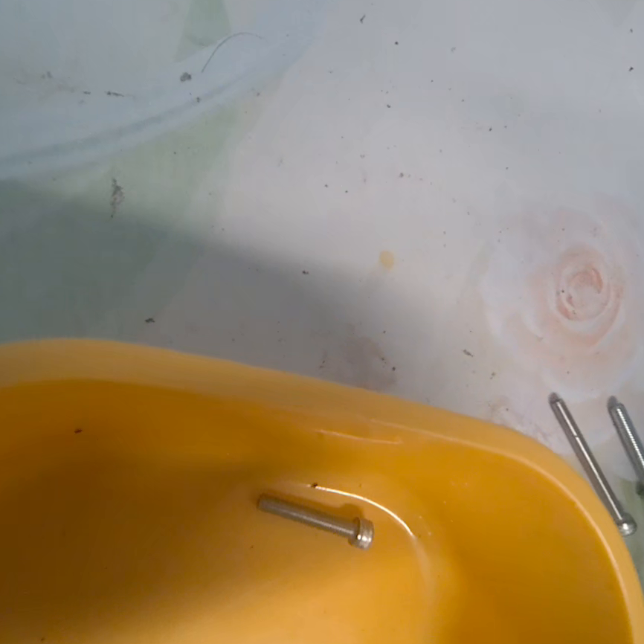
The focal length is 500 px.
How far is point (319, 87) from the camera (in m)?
0.163
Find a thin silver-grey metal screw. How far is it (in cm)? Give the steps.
Position in the image: (353, 529)
Opposite edges: (264, 495), (372, 538)
Size in the image = sqrt((372 - 264)^2 + (538 - 495)^2) = 116 px
Physical size ≈ 3.6 cm
Distance = focal length * physical size / size in the image = 500 * 3.6 / 116 = 15.5 cm
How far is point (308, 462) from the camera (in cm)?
14.6
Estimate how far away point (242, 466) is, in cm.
14.2
